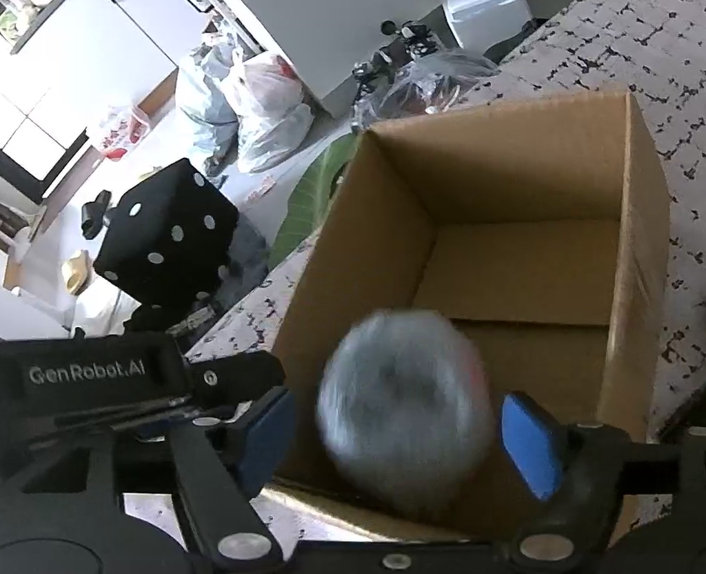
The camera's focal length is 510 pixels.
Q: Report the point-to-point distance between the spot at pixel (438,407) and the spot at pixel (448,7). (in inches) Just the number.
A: 45.8
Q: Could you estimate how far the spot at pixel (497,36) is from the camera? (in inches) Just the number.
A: 42.3
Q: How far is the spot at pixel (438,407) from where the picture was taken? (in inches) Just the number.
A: 8.2
